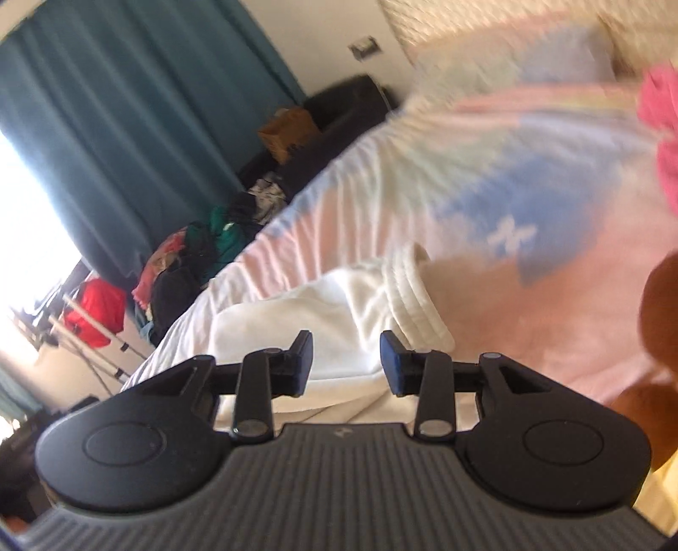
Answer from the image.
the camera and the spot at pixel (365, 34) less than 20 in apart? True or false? false
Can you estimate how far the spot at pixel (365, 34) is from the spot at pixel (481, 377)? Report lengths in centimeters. roughly 146.4 cm
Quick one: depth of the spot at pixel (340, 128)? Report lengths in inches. roughly 46.7 in
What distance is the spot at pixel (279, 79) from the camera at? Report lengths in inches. roughly 65.1 in
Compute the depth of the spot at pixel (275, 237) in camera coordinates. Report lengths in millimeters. roughly 722 mm
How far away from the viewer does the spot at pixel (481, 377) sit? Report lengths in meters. roughly 0.080 m
